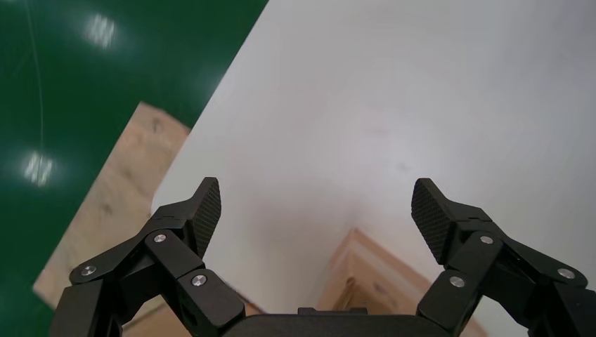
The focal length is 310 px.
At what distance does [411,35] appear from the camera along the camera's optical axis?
12.50 inches

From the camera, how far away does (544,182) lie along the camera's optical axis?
295 mm

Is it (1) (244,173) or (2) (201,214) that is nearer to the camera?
(2) (201,214)

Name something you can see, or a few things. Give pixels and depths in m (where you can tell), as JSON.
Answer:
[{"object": "white worktop", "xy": [393, 106], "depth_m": 0.313}, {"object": "small box", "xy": [365, 277]}]

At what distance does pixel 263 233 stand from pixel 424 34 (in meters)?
0.266

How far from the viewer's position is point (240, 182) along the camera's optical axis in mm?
320

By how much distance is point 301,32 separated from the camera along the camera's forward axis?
333 mm

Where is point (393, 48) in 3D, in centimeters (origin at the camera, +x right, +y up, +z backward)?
(10.0, 12.9, -31.9)

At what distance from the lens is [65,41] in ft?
1.225

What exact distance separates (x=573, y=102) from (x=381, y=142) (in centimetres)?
18.9

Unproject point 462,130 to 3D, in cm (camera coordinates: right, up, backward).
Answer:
(16.3, 4.2, -30.3)

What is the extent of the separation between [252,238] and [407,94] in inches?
8.55

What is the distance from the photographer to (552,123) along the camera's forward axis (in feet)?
0.975

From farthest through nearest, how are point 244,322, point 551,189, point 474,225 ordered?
1. point 551,189
2. point 474,225
3. point 244,322

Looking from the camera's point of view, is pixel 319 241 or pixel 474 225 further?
pixel 319 241

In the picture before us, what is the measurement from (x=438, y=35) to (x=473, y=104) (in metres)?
0.081

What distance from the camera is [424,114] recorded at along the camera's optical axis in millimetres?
309

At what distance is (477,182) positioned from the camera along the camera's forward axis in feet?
0.980
